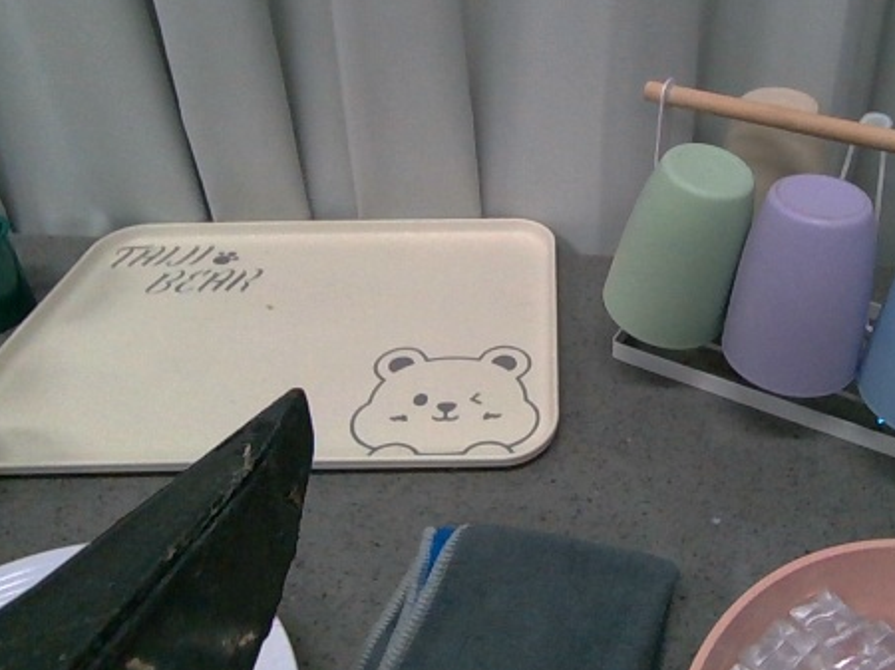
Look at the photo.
The gripper-frame move from the fingertips to the cup rack at (810, 412) is 145 mm to the right, 265 mm down and 285 mm forward.
The off-center distance of the pink bowl at (874, 631) from the gripper centerline is 111 mm to the right.
On the wrist cam picture, the pink bowl at (874, 631) is away from where the fingers aim, vertically, by 208 mm down.
Along the gripper's pointing direction, the pink bowl at (874, 631) lies ahead of the fingertips by 105 mm.
